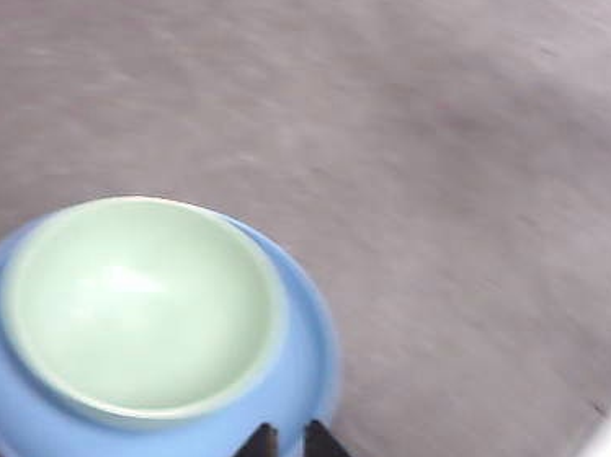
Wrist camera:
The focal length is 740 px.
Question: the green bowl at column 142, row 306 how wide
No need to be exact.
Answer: The breadth of the green bowl at column 142, row 306 is about 5 inches.

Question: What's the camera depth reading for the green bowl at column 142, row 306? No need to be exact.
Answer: The camera depth at the green bowl at column 142, row 306 is 17 inches.

